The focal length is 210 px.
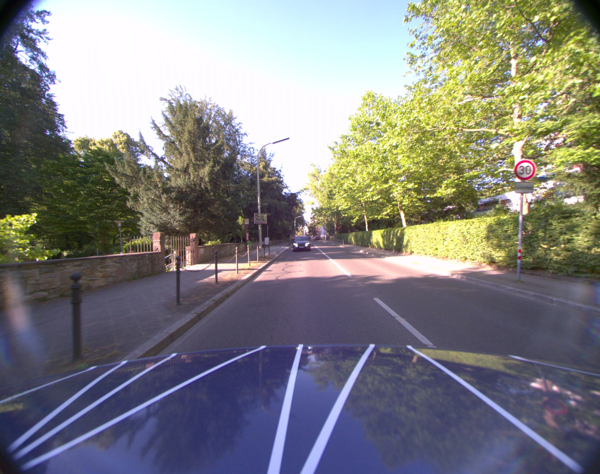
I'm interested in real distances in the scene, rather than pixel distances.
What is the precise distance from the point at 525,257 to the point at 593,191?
2.76m

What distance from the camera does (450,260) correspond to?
1066cm

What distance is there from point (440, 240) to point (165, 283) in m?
12.7

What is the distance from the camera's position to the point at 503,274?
7.71m

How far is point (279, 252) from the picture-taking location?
20222 mm

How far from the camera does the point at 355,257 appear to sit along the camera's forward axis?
15.3m

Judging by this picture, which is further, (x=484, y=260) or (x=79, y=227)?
(x=79, y=227)

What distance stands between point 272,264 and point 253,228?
68.1ft

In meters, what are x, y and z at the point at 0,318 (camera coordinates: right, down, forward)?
(-5.78, 1.53, 4.05)

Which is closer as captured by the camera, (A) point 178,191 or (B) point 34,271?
(B) point 34,271

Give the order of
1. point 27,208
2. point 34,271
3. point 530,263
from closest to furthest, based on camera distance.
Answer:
point 34,271 < point 530,263 < point 27,208

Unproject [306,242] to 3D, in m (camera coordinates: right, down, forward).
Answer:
(0.52, 0.38, 22.46)

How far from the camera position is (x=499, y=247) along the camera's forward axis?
785 cm

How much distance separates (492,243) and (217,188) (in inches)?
575

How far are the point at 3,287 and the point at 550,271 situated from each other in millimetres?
13516

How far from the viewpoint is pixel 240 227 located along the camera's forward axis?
22.5 m

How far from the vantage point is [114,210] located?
19078 mm

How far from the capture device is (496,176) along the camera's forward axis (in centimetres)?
1170

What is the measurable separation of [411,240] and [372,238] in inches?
325

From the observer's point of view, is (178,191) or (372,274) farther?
(178,191)

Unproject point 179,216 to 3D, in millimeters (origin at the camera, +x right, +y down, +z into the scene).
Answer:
(-6636, -1218, 11508)

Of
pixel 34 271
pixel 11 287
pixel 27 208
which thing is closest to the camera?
pixel 11 287

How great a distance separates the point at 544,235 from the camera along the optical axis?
6.38m
